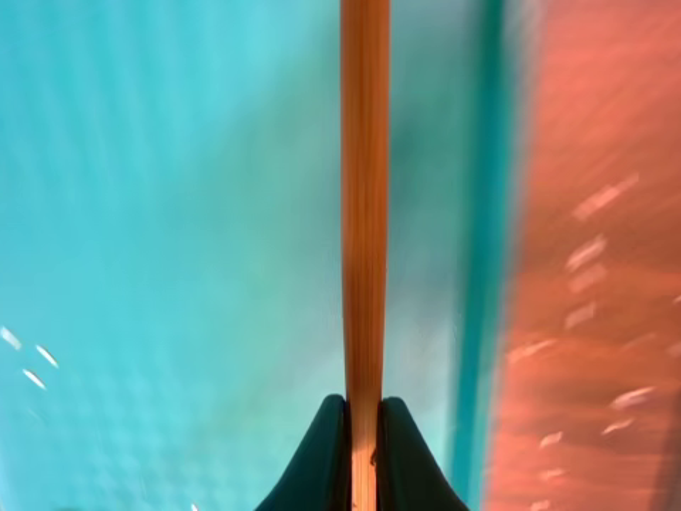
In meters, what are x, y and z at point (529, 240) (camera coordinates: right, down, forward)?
(0.074, -0.006, 0.176)

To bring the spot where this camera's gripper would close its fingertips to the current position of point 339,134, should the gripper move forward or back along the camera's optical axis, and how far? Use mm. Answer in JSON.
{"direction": "forward", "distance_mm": 77}

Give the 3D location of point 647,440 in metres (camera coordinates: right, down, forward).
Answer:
(0.138, 0.083, 0.199)

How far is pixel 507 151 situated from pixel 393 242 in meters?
0.055

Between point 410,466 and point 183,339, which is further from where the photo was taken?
point 183,339

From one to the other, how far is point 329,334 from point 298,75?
108mm

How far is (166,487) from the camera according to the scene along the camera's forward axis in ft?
0.859

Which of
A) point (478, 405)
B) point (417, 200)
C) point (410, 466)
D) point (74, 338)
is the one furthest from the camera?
point (74, 338)

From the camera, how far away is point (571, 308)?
0.601 feet

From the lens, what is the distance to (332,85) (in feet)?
0.549

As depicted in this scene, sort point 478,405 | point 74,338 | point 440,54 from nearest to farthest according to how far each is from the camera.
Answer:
point 440,54 < point 478,405 < point 74,338

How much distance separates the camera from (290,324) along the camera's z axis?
208mm

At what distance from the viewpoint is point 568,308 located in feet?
0.602

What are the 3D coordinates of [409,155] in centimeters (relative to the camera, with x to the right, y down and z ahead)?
(2.6, -3.8, 17.2)

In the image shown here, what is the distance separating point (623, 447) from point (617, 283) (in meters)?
0.084

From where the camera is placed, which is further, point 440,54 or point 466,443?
point 466,443

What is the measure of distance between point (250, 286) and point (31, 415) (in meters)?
0.158

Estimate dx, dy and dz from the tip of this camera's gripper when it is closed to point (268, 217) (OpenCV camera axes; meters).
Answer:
(-0.033, -0.050, 0.096)

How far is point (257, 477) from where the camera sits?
0.247 meters

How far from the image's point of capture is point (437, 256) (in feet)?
0.605

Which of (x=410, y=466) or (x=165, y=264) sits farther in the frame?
(x=165, y=264)

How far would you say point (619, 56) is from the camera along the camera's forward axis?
14.8cm

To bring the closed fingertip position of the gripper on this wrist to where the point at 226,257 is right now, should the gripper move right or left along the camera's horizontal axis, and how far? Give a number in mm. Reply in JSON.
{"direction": "left", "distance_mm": 53}

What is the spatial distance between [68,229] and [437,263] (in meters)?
0.163

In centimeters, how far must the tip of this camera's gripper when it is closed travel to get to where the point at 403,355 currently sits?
11.2

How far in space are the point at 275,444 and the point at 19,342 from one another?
0.140 meters

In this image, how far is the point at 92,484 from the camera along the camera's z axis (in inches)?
10.65
